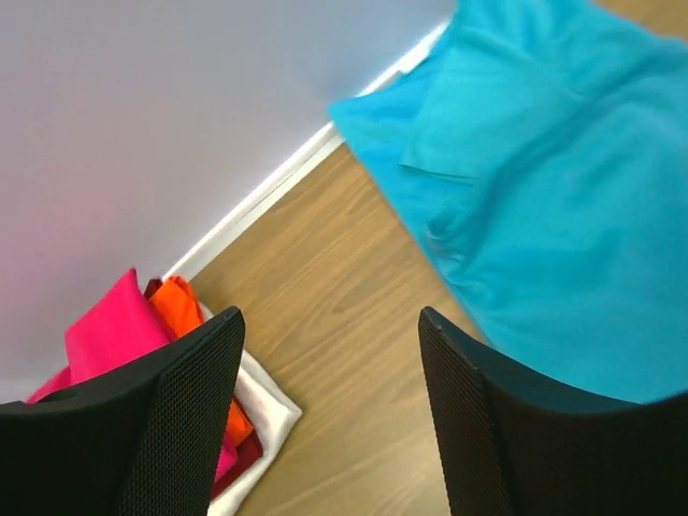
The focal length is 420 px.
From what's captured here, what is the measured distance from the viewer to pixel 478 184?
331mm

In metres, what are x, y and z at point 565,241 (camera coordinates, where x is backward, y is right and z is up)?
(-0.285, 0.150, 0.015)

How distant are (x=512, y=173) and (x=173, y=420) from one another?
0.967ft

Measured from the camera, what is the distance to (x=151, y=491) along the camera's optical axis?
0.080 meters

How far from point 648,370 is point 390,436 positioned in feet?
0.598

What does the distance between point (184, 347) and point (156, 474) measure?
0.101ft

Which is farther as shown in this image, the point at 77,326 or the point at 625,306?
the point at 77,326

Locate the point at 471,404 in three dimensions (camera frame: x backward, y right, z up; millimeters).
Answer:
(-87, 26, -29)

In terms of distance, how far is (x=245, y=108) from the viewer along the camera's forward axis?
380 mm

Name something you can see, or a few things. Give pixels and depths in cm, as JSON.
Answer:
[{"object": "teal shirt", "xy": [538, 194], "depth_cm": 30.4}]

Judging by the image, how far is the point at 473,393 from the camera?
85 millimetres

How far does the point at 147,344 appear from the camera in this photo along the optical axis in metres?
0.363

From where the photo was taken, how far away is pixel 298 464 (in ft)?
1.185

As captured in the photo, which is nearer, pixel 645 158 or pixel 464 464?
pixel 464 464

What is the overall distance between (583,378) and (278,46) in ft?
1.111

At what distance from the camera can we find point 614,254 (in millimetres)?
271

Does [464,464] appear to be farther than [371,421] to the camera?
No

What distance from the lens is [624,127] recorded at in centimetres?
28.4
